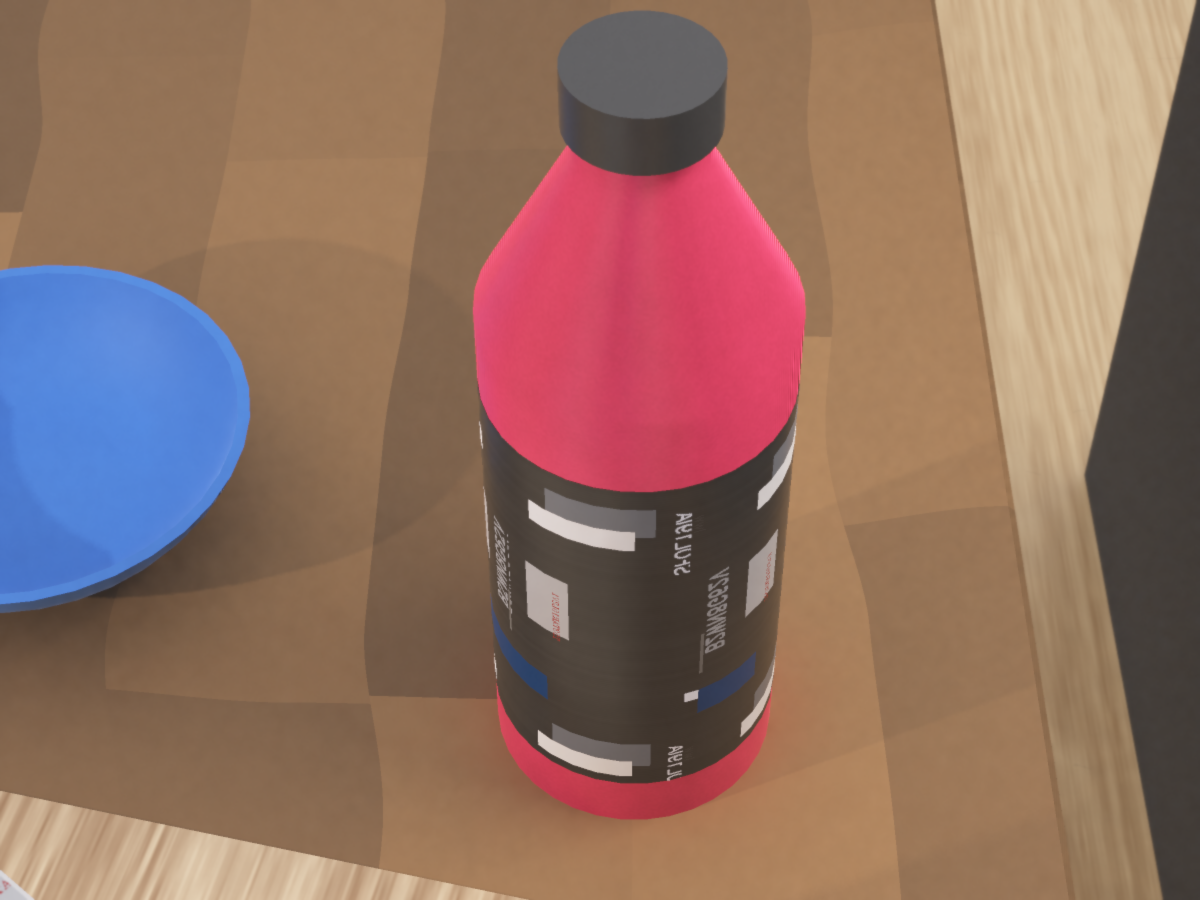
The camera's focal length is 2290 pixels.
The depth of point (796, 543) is 580 mm.
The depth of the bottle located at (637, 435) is 427 mm.
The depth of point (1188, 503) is 1339 mm.
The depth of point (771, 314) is 431 mm.
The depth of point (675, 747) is 506 mm.
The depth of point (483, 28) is 719 mm.
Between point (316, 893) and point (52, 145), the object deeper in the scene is point (52, 145).
